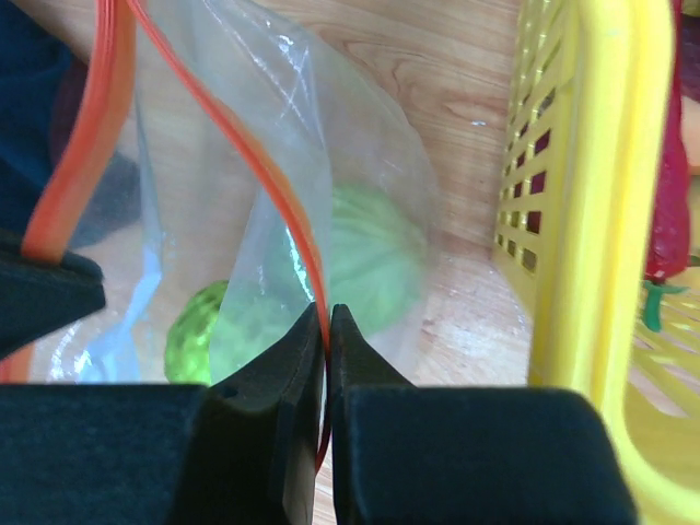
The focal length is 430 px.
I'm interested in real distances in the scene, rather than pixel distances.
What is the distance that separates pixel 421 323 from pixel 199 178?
20.2 centimetres

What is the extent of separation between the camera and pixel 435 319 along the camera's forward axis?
31.1 cm

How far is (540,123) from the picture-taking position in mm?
172

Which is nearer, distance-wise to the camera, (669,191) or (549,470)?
(549,470)

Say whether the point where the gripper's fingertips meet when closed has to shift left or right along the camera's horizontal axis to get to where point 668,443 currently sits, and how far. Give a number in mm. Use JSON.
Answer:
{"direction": "right", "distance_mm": 69}

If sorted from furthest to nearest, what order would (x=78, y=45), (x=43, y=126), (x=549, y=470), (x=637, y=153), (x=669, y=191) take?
1. (x=78, y=45)
2. (x=43, y=126)
3. (x=669, y=191)
4. (x=637, y=153)
5. (x=549, y=470)

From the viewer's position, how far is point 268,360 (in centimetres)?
9.3

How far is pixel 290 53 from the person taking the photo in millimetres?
328

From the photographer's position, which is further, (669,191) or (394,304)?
(394,304)

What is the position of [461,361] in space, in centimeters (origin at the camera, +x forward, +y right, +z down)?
(31.0, 8.3, 7.4)

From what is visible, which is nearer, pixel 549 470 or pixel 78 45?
pixel 549 470

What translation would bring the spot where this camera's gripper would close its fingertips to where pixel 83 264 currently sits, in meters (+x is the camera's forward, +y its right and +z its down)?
(0.004, -0.089, -0.018)

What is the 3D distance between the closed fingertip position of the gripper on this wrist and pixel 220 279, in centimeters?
20.5

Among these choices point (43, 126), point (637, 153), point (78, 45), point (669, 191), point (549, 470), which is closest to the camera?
point (549, 470)

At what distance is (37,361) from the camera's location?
35.4cm

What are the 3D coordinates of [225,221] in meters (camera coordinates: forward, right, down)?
(0.329, -0.094, -0.029)

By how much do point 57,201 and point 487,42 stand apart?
28.3 cm

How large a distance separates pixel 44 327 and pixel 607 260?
16.4cm

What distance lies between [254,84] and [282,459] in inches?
12.81

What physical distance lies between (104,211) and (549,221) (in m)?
0.344

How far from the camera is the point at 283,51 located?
0.329m

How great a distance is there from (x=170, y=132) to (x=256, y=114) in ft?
0.227

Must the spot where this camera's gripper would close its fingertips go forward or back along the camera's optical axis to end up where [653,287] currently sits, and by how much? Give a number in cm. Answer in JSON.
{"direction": "forward", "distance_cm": 2.3}

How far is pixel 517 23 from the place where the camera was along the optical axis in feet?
0.955

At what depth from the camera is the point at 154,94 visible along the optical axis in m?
0.331

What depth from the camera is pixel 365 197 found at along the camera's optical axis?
0.322 meters

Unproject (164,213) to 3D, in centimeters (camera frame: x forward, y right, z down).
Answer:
(33.6, -14.4, -3.6)
